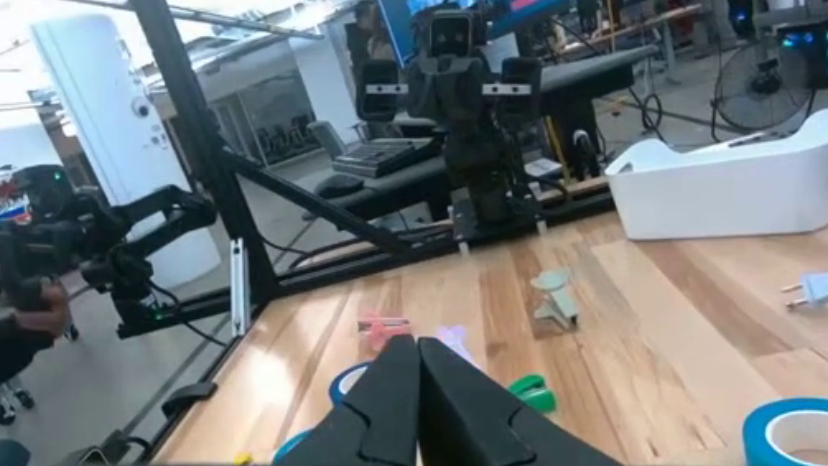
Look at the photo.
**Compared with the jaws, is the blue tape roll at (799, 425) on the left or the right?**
right

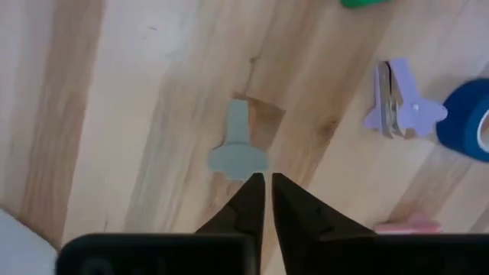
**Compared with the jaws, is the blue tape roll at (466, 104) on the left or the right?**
right

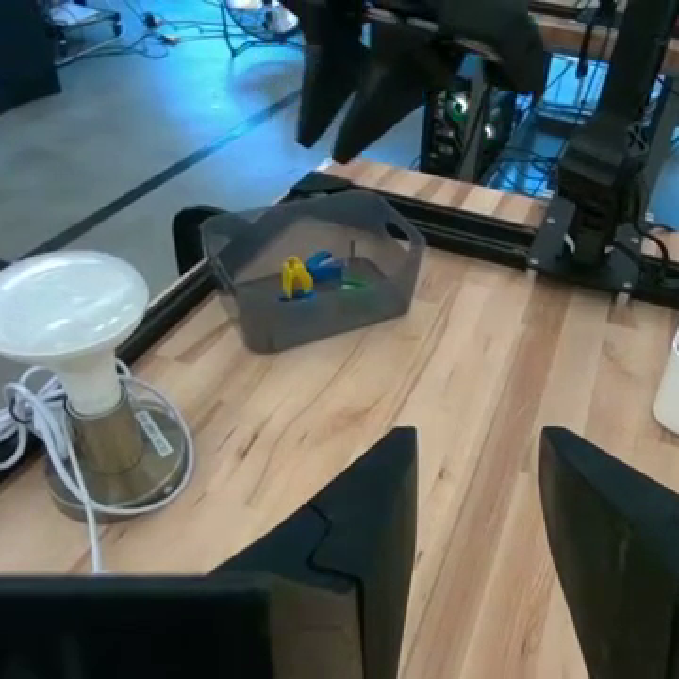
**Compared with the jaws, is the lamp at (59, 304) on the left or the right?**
left

